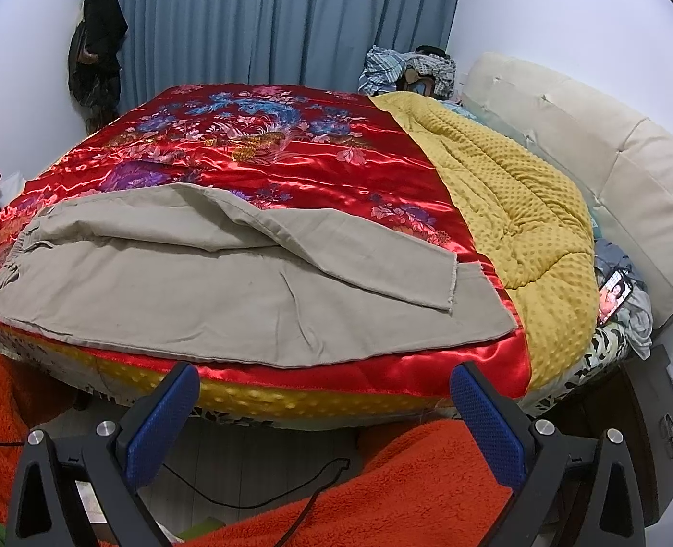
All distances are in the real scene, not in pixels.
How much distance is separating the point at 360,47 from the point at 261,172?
2.050 meters

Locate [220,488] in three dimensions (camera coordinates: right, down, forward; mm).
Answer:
(-290, 548, 563)

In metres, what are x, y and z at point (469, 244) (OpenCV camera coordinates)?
(0.270, -0.060, 0.555)

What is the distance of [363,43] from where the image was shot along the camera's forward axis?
1.842m

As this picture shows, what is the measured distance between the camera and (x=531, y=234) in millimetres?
574

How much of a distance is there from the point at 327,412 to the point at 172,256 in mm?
323

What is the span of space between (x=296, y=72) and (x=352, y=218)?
89.90 inches

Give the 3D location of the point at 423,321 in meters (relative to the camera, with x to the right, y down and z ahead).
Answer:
(0.120, 0.066, 0.391)

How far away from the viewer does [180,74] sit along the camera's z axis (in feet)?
6.224

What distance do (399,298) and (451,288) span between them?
3.76 inches

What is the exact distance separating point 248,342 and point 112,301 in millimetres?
207

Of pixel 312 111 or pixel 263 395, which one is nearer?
pixel 263 395

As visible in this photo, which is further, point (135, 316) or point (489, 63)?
point (489, 63)

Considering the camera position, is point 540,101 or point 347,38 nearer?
point 540,101

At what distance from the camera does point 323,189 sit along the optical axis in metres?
0.627

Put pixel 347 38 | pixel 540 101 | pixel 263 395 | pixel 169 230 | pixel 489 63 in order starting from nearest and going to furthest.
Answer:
pixel 263 395 < pixel 169 230 < pixel 540 101 < pixel 489 63 < pixel 347 38

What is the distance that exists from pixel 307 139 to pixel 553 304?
805 millimetres

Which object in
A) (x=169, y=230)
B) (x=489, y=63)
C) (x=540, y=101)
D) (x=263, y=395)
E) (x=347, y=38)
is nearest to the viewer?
(x=263, y=395)

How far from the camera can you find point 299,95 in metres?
1.372

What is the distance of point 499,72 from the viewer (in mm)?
1076

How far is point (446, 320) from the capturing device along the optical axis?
15.69 inches

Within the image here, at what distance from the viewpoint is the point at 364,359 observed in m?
0.340

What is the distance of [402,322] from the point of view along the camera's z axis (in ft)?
1.266
